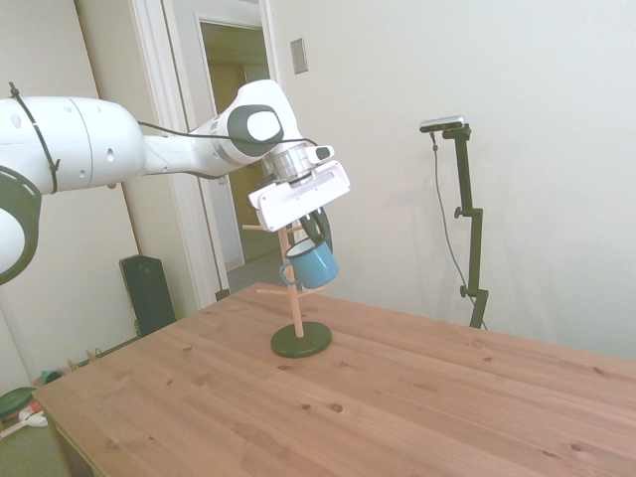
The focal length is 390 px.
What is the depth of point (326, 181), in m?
0.768
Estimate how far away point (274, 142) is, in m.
0.660
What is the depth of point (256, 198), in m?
0.715
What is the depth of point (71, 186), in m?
0.465
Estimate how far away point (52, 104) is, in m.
0.438
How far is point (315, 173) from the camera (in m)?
0.752
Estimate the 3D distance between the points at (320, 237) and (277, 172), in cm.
15.2
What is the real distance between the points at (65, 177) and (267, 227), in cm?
33.6
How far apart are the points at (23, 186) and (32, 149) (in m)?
0.047
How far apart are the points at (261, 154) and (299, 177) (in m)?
0.101
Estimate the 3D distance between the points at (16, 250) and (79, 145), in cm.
13.9
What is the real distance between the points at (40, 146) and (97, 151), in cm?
5.5
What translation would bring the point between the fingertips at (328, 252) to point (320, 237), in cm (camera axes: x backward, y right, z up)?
2.2, -1.6, 3.2
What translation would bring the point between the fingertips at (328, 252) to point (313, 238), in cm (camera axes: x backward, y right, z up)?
1.6, -3.0, 3.0
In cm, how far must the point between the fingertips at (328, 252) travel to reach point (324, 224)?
6.1
